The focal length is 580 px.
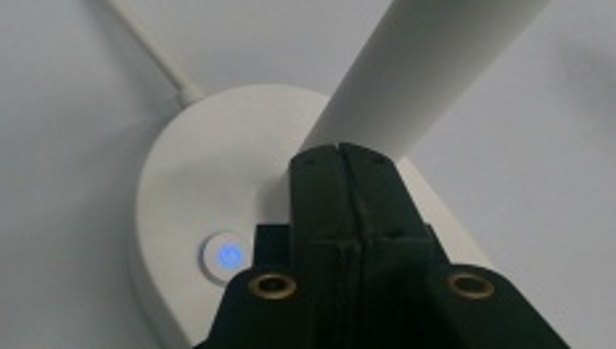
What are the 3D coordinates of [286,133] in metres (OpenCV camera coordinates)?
(-0.007, -0.014, 0.194)

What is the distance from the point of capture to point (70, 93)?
20.8 centimetres

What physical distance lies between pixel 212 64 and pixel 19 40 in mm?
74

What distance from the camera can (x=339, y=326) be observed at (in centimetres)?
8.0

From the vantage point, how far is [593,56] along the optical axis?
1.058 feet

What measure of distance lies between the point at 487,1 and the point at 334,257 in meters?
0.047

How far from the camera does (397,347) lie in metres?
0.081

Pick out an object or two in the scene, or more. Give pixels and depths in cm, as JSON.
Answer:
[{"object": "stem", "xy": [437, 11], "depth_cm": 9.5}, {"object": "small blue-lit button", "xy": [226, 257], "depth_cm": 16.3}]

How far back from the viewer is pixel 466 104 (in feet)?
0.896

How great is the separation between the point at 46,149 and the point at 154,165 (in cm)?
5.1

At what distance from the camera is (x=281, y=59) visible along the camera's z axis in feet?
0.819

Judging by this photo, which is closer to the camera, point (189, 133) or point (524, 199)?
point (189, 133)

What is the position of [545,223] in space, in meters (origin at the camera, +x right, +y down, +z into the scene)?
(0.103, 0.021, 0.255)

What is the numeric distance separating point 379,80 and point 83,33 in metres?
0.157

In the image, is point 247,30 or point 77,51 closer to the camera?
point 77,51

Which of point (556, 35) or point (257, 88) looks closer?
point (257, 88)

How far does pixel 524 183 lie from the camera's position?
0.262m

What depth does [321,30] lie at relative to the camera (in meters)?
0.264
